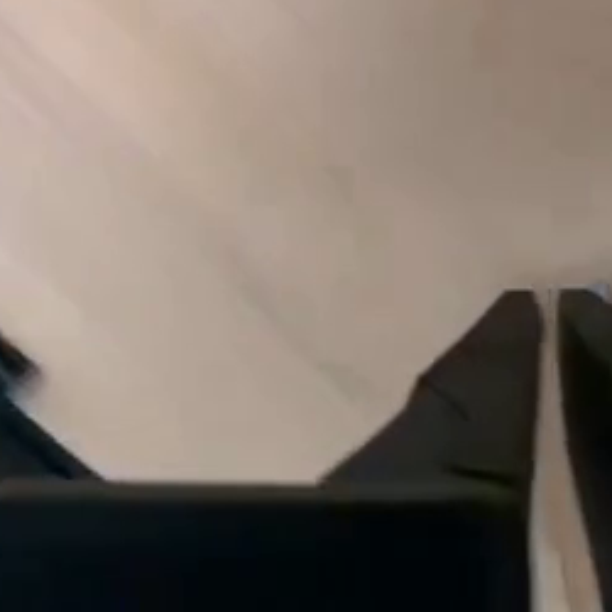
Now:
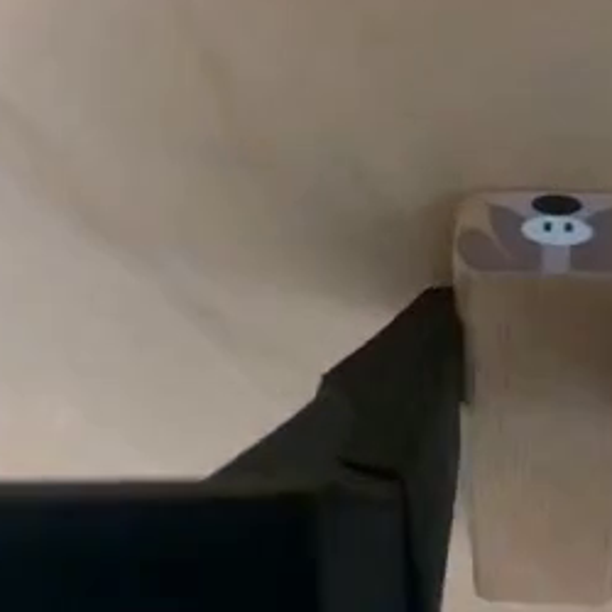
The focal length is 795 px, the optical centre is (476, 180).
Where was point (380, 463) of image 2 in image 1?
on the gripper
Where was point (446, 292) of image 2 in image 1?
on the gripper
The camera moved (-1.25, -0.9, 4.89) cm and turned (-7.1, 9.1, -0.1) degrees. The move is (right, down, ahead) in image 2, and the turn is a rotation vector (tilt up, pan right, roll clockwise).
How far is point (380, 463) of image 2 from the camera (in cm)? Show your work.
Same point in image 1: it moves with the camera, so can't triangulate
Estimated depth ≈ 6.0 cm
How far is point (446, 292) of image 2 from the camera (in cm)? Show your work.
Same point in image 1: it moves with the camera, so can't triangulate
Estimated depth ≈ 10.2 cm
